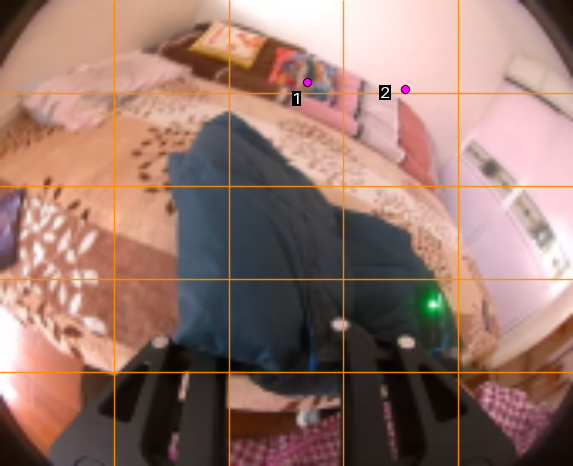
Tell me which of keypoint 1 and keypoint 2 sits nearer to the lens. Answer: keypoint 1
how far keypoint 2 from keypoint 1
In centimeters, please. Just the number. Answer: 102.7
